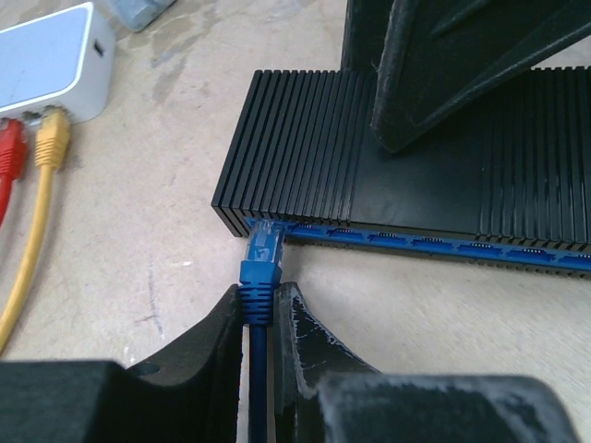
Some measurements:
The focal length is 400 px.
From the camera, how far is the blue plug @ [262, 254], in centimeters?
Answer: Estimated at 14.0cm.
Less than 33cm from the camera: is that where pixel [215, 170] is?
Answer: Yep
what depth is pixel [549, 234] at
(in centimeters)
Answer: 11.4cm or so.
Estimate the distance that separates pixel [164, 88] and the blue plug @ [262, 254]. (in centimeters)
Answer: Looks like 12.9cm.
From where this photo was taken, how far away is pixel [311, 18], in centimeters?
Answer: The camera is 21.1cm from pixel [311, 18].
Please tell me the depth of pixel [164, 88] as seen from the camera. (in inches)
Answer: Depth: 8.5in.
